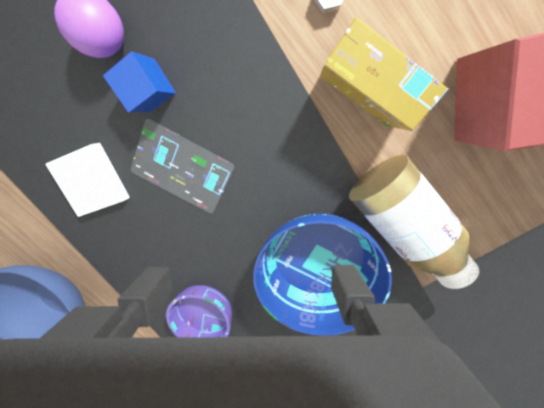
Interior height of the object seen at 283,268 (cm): 3.8
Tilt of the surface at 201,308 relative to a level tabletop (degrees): 0
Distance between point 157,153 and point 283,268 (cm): 15.8
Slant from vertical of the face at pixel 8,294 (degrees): 41
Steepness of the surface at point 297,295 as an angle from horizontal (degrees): 58
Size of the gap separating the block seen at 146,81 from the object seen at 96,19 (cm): 1.3
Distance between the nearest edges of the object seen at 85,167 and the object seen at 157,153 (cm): 1.6
